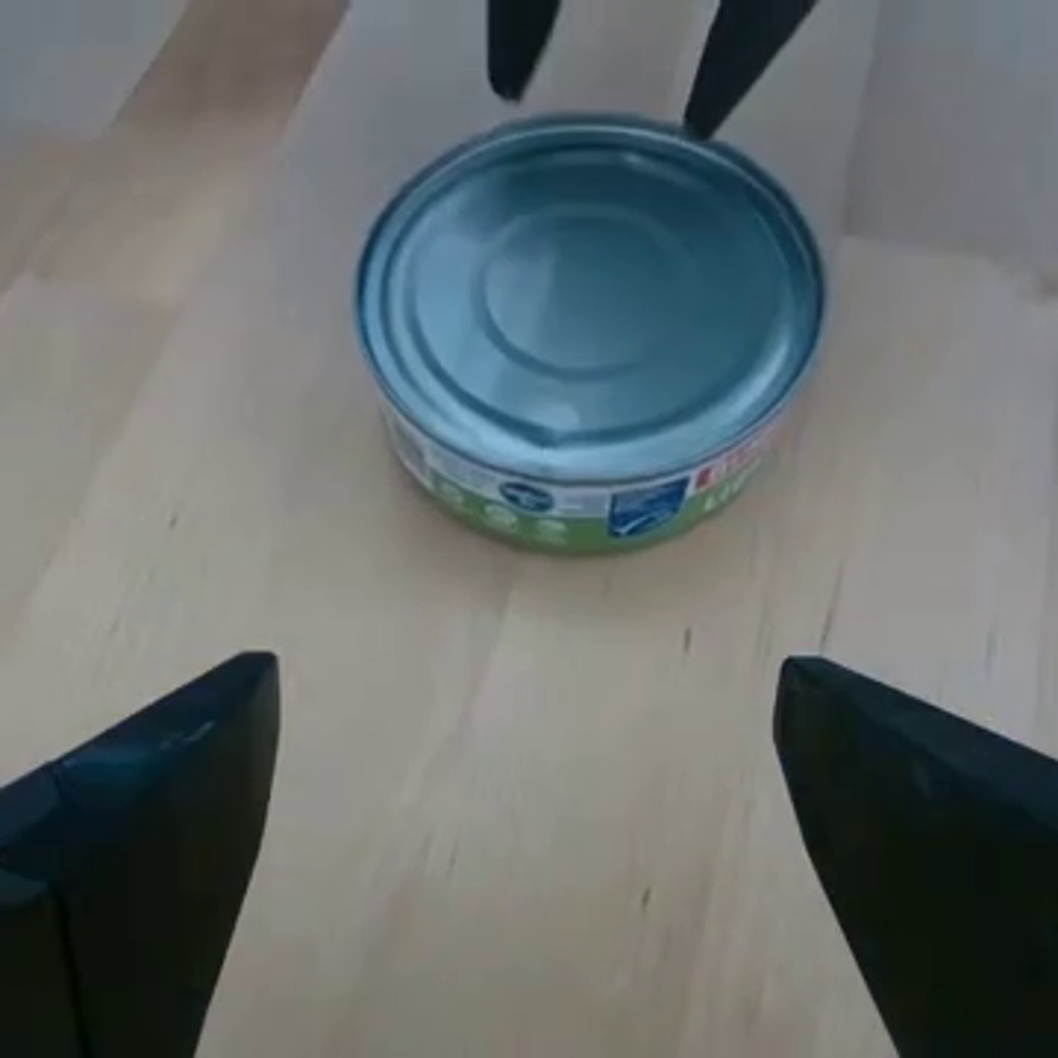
(1) Is the can small enough across to fit a 20 centimetres opening?
Solution: Yes.
(2) The can is how far from the camera, in cm?
Solution: About 17.7 centimetres.
